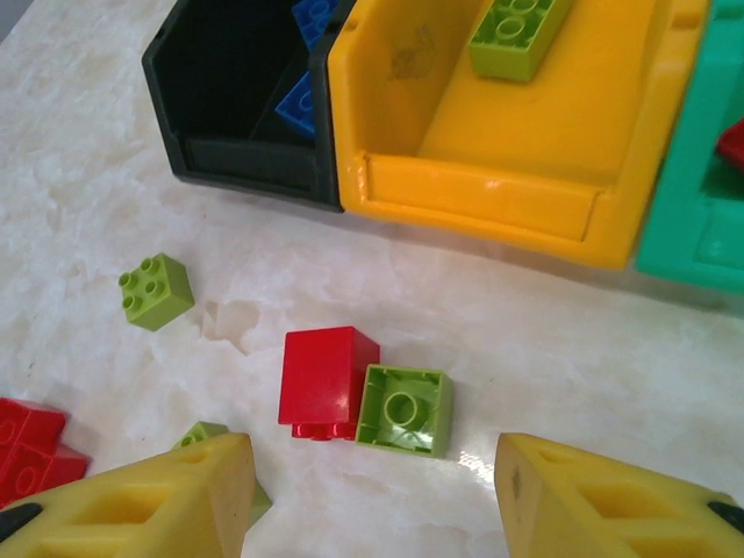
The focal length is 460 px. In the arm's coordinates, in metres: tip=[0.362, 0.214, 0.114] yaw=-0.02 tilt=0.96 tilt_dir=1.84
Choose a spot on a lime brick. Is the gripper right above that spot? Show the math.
Lime brick: at (403, 409)
Where the gripper would land: (470, 479)
Offset right in the picture ~ -0.022 m
Offset up in the picture ~ 0.026 m
Picture right, in the arm's axes = (cos(yaw), sin(yaw)) = (cos(-0.02), sin(-0.02)) = (1.000, -0.020)
Picture up, in the arm's axes = (-sin(yaw), cos(yaw)) = (0.020, 1.000)
Move = offset right * picture right + offset up * picture up = -0.022 * (1.000, -0.020) + 0.026 * (0.020, 1.000) = (-0.021, 0.026) m
New position = tip + move = (0.362, 0.214) + (-0.021, 0.026) = (0.341, 0.240) m
Length of the move = sqrt((-0.021)**2 + 0.026**2) = 0.033 m
Lined up (within 0.02 m)? 0.033 >= 0.02, so no
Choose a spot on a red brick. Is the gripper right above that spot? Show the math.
Red brick: at (327, 378)
Where the gripper would land: (470, 479)
Offset right in the picture ~ -0.047 m
Offset up in the picture ~ 0.037 m
Picture right, in the arm's axes = (cos(yaw), sin(yaw)) = (cos(-0.02), sin(-0.02)) = (1.000, -0.020)
Picture up, in the arm's axes = (-sin(yaw), cos(yaw)) = (0.020, 1.000)
Move = offset right * picture right + offset up * picture up = -0.047 * (1.000, -0.020) + 0.037 * (0.020, 1.000) = (-0.046, 0.038) m
New position = tip + move = (0.362, 0.214) + (-0.046, 0.038) = (0.316, 0.252) m
Length of the move = sqrt((-0.046)**2 + 0.038**2) = 0.060 m
Lined up (within 0.02 m)? 0.060 >= 0.02, so no
